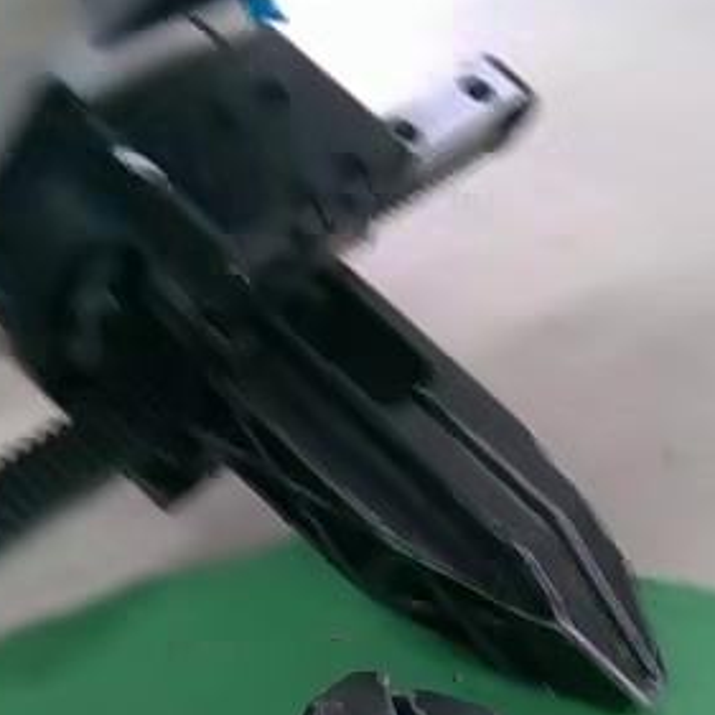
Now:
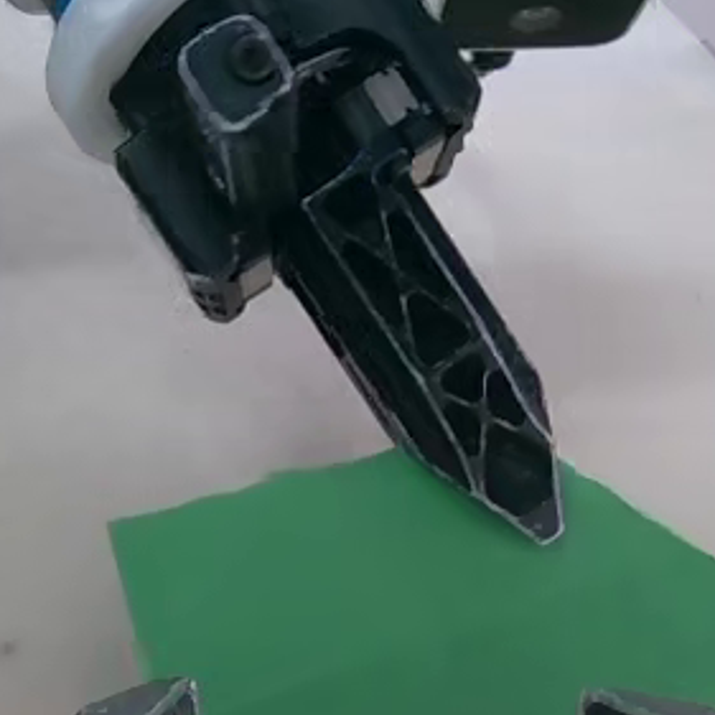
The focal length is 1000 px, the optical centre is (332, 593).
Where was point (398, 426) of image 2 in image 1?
moved
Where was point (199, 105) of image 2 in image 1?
moved
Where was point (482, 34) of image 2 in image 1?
moved
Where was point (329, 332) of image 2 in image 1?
moved
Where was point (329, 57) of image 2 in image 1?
moved
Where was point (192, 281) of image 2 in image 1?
moved
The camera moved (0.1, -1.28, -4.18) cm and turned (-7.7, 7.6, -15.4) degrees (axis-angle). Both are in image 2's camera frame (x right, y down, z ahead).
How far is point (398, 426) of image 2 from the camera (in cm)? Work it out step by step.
In image 1: it moved, so can't triangulate
Depth ≈ 18.6 cm
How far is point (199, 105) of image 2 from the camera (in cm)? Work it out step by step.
In image 1: it moved, so can't triangulate
Depth ≈ 15.9 cm
